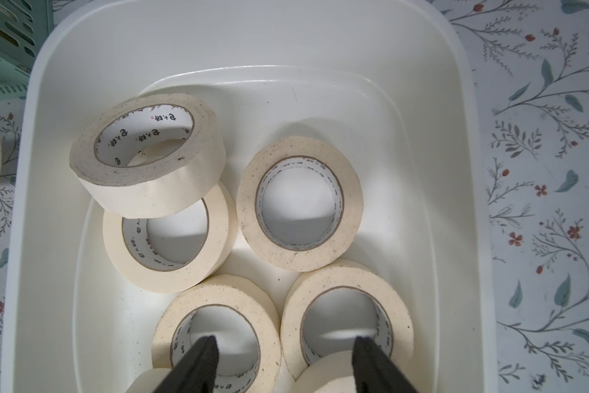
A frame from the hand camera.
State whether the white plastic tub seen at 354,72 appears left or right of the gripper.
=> That's right.
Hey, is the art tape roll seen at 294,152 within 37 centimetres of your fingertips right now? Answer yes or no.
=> yes
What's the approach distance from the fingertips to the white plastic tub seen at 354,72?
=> 24.1 centimetres or so.
